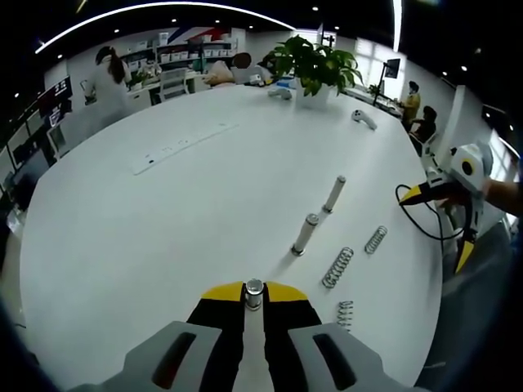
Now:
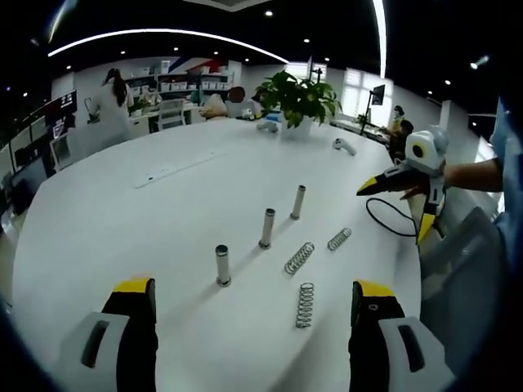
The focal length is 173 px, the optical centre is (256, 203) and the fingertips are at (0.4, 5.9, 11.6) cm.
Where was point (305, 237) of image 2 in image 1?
[340, 237]
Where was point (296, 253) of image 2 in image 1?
[334, 262]
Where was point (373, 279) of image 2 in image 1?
[411, 293]
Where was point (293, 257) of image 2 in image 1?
[331, 268]
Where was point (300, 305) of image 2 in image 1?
[339, 325]
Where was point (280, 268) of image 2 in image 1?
[317, 280]
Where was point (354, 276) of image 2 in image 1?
[393, 289]
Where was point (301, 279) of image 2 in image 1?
[338, 293]
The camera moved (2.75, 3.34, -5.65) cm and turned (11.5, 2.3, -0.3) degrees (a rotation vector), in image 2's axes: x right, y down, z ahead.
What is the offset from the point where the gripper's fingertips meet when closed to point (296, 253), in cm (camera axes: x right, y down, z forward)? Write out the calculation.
Match in image 1: (334, 262)
Lens distortion: too large to triangulate
Depth by eye: about 20.7 cm
Right of the camera: about 5.0 cm
Down from the camera: about 6.3 cm
From the fingertips = (right, down, depth) - fingertips = (5.0, 6.3, 20.7) - (0.4, 5.9, 11.6) = (4.6, 0.4, 9.1) cm
Is that point where the fingertips would close? no
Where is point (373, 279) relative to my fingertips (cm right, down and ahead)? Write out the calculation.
Match in image 1: (411, 293)
Lens distortion: too large to triangulate
Depth by eye: about 18.2 cm
Right of the camera: about 16.1 cm
Down from the camera: about 10.6 cm
From the fingertips = (right, down, depth) - fingertips = (16.1, 10.6, 18.2) - (0.4, 5.9, 11.6) = (15.7, 4.7, 6.6) cm
Is that point where the fingertips would close? no
